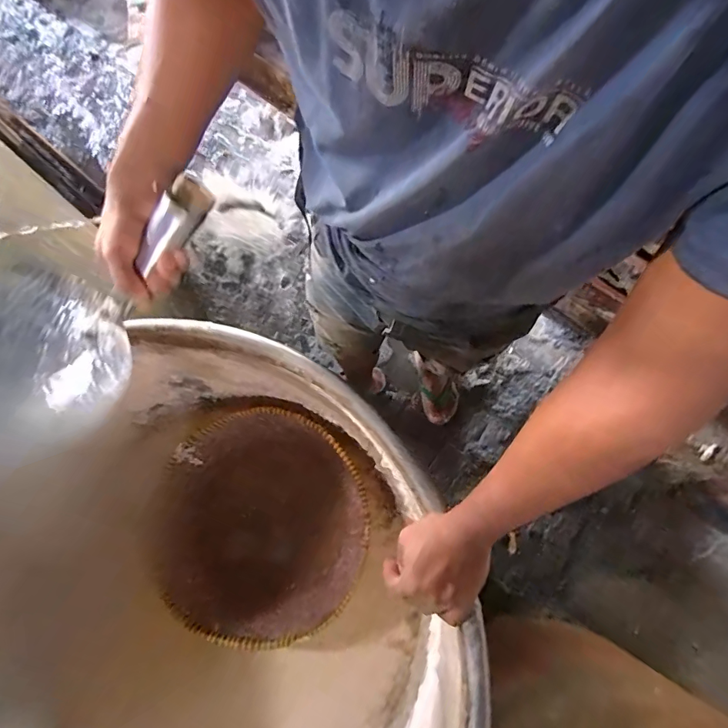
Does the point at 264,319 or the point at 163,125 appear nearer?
the point at 163,125

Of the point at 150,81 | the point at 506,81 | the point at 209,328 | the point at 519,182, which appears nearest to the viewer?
the point at 506,81

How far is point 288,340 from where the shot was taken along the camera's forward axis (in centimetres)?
139.8

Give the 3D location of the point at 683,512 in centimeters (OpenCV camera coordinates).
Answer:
(95.3, 44.1, 129.6)

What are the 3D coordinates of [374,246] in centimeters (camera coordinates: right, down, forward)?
(0.9, -10.4, 38.6)

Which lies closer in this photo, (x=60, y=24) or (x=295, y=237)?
(x=295, y=237)

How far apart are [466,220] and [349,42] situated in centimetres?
11.8

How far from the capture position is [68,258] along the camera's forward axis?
774 mm

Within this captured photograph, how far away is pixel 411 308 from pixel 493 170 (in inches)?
10.04

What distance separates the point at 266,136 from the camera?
5.251ft

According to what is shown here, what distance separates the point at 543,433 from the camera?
37.3 cm

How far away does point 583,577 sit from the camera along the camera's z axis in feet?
4.257

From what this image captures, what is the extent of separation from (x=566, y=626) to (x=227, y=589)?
3.209 ft

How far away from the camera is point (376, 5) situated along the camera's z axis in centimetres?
20.2

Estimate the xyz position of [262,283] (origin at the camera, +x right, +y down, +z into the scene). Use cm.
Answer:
(-34.0, -26.8, 145.0)

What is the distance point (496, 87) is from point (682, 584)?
1.518 metres

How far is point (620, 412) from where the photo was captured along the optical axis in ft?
0.978

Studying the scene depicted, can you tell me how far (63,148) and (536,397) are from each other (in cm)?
186.5

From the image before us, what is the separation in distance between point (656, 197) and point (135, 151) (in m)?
0.455

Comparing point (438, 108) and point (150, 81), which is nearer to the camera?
point (438, 108)

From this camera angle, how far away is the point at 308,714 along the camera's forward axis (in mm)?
797

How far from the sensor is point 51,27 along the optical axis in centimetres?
179.4

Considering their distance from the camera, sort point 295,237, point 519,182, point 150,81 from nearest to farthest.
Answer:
point 519,182
point 150,81
point 295,237
